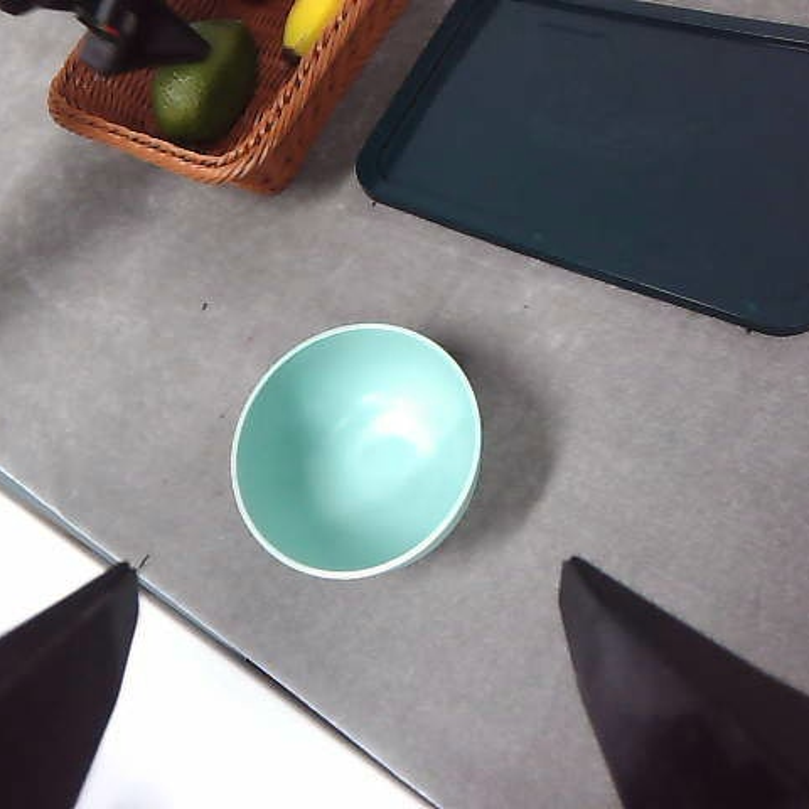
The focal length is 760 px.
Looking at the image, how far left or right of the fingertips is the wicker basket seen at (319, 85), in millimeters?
17 millimeters left
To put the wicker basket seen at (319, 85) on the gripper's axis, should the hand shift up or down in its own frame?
up
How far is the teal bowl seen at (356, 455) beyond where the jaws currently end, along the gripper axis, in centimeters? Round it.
25 centimeters
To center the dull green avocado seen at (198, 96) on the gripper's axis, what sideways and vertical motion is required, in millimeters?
92 millimeters left and 78 millimeters up
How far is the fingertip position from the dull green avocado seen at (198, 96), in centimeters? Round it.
42 centimeters
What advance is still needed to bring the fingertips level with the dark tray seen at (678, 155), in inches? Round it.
12 inches
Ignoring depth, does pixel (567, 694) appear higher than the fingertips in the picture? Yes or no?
no
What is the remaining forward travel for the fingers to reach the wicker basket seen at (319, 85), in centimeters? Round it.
37 centimeters
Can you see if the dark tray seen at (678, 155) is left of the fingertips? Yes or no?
no
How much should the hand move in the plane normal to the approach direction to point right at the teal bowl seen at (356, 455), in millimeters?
4 millimeters right and 97 millimeters down
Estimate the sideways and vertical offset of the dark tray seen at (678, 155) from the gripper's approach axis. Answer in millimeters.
169 millimeters right and 48 millimeters up
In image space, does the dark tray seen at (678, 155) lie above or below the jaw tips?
above
